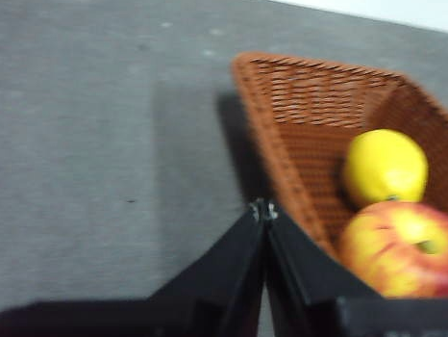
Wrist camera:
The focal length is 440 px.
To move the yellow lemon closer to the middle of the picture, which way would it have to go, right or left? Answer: Left.
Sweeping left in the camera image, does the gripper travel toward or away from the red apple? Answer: Away from.
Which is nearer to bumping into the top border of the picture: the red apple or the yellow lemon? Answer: The yellow lemon.
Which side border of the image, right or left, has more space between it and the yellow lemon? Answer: Left.
